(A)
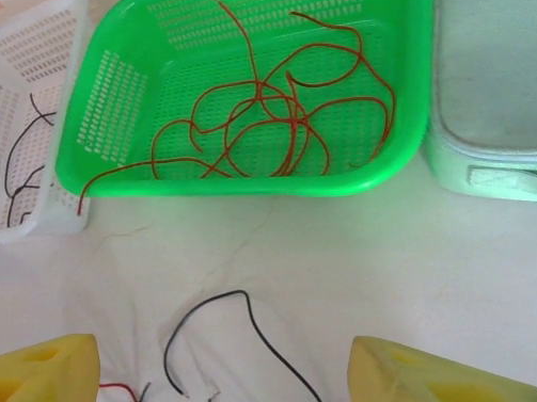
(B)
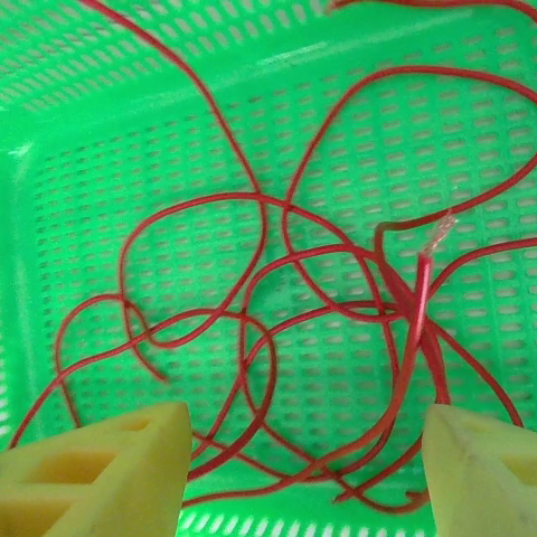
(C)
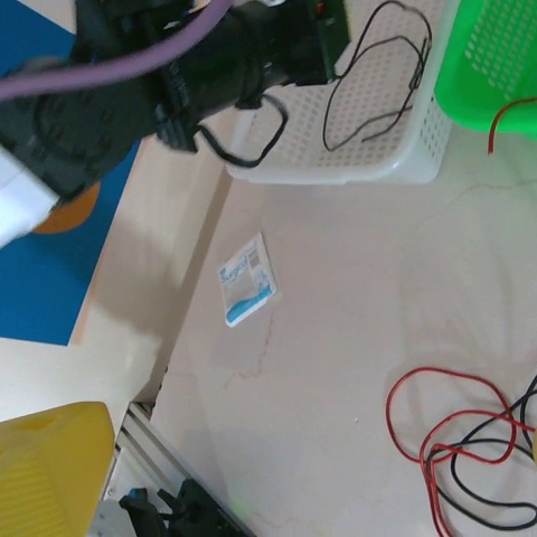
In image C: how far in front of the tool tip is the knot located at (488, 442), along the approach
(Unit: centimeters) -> about 17.6 centimeters
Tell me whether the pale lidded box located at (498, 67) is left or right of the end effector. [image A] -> right
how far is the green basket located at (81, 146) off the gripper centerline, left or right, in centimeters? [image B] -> 11.9 centimeters left
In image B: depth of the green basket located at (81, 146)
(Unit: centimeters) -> about 23.1 centimeters
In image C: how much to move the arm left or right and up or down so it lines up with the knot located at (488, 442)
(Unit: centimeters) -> 13.0 centimeters right, 20.2 centimeters down
